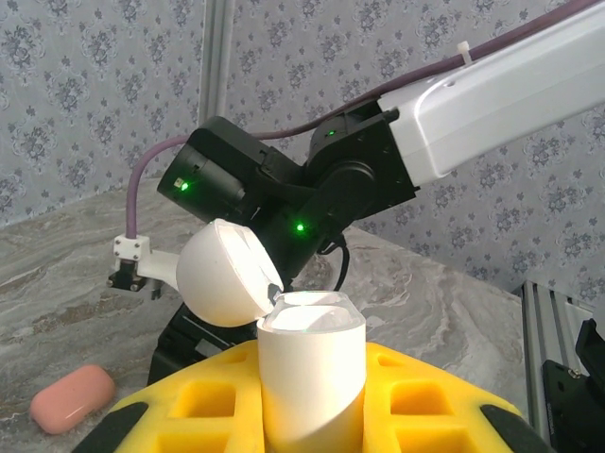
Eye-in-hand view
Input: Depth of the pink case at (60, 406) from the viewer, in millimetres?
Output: 309 millimetres
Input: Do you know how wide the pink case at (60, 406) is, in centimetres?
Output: 3.9 centimetres
